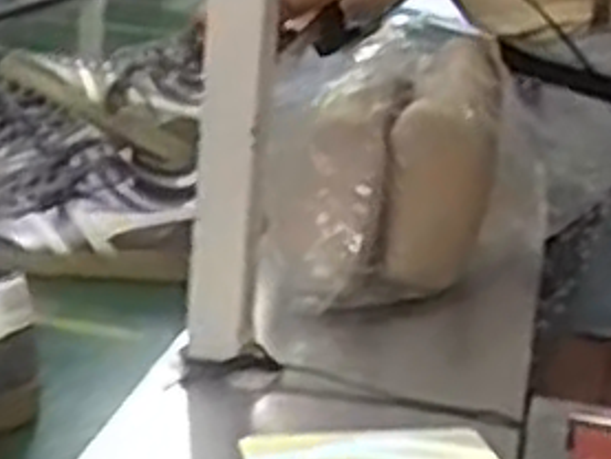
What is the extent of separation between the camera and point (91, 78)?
5.436ft

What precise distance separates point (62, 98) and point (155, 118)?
0.368 feet

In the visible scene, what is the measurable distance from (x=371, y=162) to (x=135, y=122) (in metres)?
0.545

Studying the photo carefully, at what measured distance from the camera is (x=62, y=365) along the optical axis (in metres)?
1.123

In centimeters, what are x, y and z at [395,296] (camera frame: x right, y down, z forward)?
(7.9, 5.8, 118.0)

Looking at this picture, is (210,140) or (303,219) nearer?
(210,140)

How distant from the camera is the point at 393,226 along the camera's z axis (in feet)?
3.863

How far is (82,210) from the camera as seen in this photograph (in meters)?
1.286

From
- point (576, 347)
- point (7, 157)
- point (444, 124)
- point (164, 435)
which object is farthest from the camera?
point (576, 347)

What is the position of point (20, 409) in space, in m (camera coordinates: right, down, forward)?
(-0.196, 0.123, 0.951)

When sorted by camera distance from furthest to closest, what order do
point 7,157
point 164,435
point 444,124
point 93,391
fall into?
point 7,157 > point 444,124 > point 93,391 > point 164,435

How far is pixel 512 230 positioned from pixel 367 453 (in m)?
0.556

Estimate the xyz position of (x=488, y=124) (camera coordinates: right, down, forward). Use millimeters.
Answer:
(167, -96, 1227)

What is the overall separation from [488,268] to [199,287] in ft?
1.404

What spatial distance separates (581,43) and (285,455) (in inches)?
35.58

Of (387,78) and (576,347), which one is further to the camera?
(576,347)

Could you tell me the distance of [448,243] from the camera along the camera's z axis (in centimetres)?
120.8

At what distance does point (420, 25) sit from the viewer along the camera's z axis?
2223mm

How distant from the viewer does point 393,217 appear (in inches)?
46.31

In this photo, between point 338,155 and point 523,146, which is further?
point 523,146

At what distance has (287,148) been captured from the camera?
1.155 metres

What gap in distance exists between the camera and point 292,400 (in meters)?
0.965

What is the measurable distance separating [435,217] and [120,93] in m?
0.577
